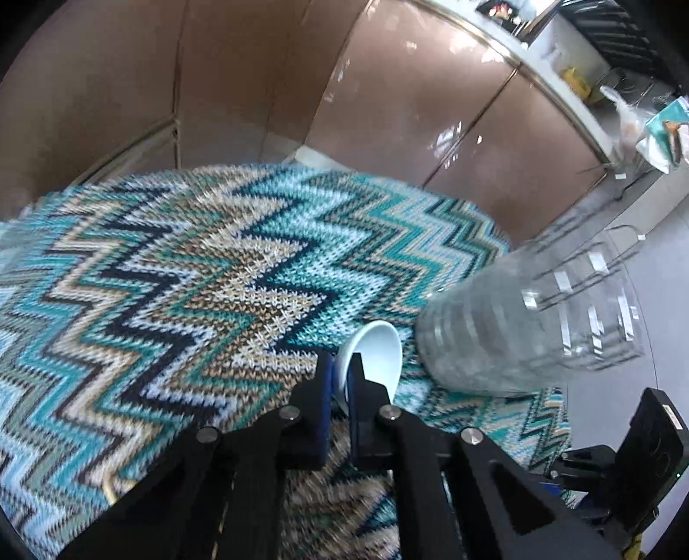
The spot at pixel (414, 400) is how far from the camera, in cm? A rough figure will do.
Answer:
16
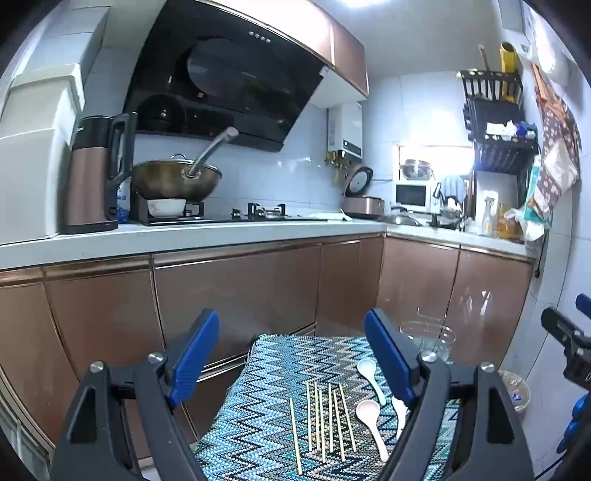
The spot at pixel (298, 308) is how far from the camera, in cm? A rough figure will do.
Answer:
77
